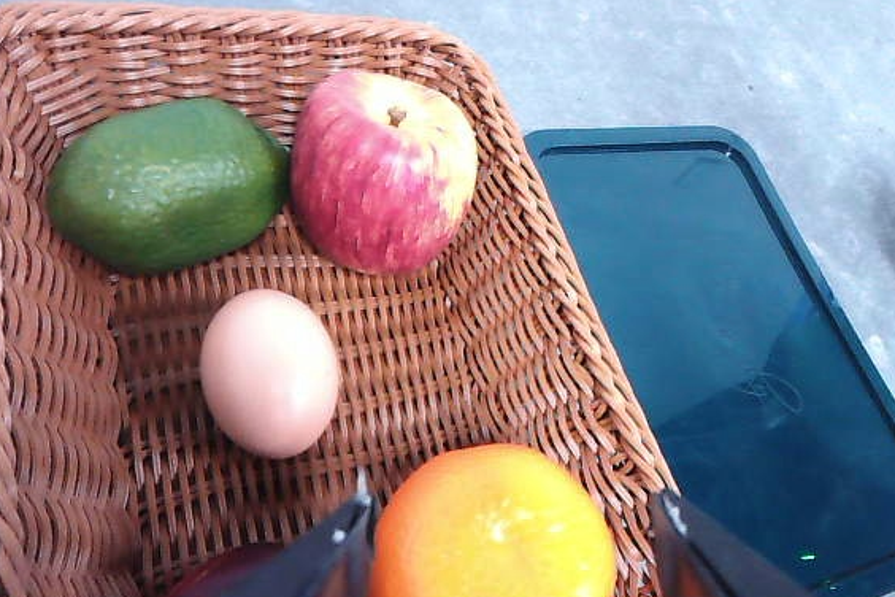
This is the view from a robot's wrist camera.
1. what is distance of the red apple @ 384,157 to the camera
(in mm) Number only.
254
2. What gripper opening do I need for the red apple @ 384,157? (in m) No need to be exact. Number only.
0.07
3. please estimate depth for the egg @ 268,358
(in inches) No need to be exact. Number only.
9
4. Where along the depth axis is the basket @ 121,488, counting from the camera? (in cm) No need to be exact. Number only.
23
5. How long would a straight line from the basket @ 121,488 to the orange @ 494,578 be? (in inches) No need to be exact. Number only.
5
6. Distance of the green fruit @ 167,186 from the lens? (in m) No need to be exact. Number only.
0.24
